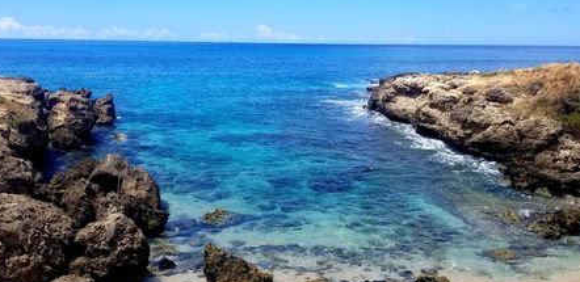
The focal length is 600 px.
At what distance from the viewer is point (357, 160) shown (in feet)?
140

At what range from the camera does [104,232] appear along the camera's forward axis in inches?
887

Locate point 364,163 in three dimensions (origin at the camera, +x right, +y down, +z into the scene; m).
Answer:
(5.14, 1.54, 41.72)

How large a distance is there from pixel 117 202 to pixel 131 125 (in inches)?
1247

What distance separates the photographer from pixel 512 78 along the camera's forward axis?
5206cm

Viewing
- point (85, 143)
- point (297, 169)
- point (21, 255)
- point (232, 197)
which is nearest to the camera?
point (21, 255)

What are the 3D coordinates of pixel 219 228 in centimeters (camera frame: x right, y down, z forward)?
(-325, 407, 2824)

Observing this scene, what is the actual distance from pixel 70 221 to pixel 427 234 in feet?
50.2

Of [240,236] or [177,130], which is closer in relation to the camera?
[240,236]

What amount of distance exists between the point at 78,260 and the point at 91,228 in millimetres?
1387

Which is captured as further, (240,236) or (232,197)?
(232,197)

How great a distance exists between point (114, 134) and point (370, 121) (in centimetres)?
2418

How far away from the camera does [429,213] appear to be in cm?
3067

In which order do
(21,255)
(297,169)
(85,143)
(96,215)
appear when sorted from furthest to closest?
(85,143), (297,169), (96,215), (21,255)

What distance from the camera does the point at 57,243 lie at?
2162cm

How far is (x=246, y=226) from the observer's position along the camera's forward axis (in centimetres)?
2866

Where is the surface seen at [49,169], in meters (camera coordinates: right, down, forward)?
(-15.20, 1.82, 38.80)

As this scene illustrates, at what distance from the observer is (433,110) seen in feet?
171

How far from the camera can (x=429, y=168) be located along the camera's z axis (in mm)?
39762

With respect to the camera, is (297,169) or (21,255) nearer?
(21,255)

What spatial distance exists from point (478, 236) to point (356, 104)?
1904 inches

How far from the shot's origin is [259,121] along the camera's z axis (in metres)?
60.7

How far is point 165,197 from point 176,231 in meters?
5.40
